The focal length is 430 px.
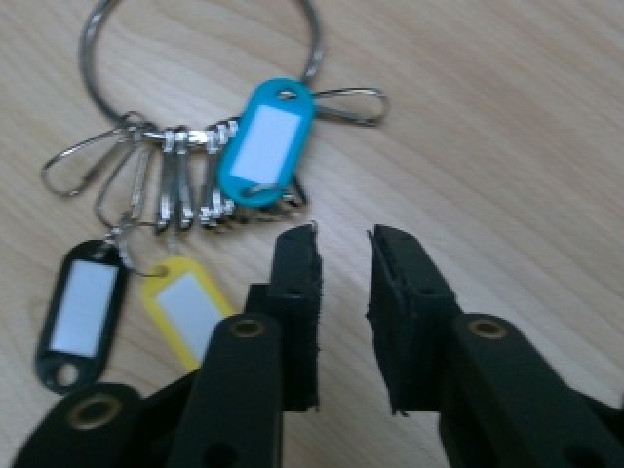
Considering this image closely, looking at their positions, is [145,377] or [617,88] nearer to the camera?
[145,377]

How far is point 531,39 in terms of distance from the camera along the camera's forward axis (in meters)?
0.166

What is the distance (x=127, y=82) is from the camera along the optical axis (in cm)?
16.0

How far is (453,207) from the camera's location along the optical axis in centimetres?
14.8

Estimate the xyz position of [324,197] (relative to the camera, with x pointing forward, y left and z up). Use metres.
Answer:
(0.148, -0.004, 0.013)

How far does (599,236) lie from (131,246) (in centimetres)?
16.2

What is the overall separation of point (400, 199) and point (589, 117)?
8.0cm

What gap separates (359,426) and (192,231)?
0.277 ft

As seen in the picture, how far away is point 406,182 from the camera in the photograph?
150 millimetres

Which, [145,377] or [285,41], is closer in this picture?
[145,377]

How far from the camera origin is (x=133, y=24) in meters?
0.167

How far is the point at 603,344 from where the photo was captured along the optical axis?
139 mm

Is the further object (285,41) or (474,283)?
(285,41)

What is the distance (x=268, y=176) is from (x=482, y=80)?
0.092 meters

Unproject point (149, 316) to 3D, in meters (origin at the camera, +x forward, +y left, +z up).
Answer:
(0.139, 0.054, -0.027)

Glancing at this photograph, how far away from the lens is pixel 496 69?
0.533ft

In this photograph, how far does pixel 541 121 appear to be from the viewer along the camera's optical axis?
0.157 m

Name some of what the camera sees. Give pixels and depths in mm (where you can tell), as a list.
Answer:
- black tag [82,314]: 134 mm
- yellow tag [186,305]: 138 mm
- blue tag [268,143]: 139 mm
- large silver metal key ring [199,73]
